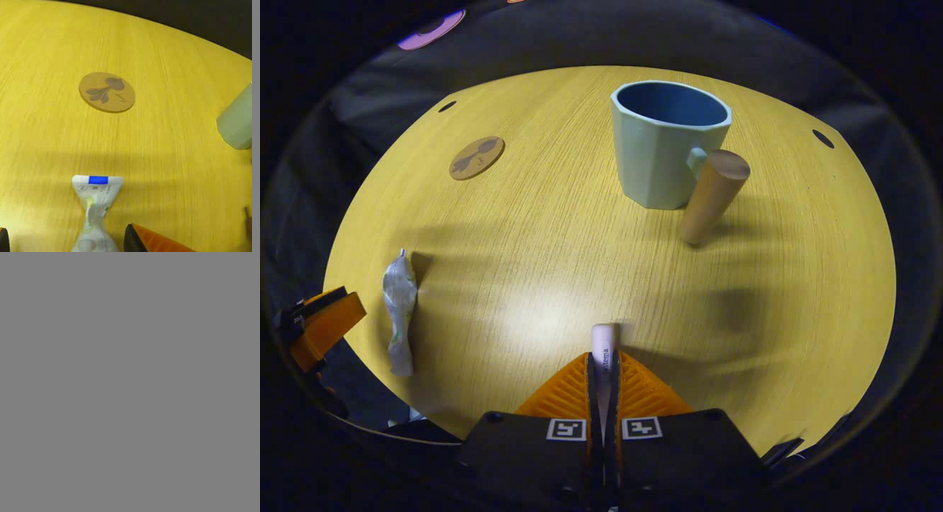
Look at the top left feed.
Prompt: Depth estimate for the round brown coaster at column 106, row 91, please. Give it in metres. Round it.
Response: 0.31 metres

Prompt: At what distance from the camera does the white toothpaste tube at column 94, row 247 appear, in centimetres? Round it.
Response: 16 centimetres

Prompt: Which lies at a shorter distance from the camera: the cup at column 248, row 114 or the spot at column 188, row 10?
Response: the cup at column 248, row 114

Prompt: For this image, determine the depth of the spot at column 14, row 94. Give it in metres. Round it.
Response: 0.26 metres

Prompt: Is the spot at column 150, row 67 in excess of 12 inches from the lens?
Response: yes

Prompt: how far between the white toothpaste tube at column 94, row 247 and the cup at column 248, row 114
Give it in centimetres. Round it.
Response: 28 centimetres

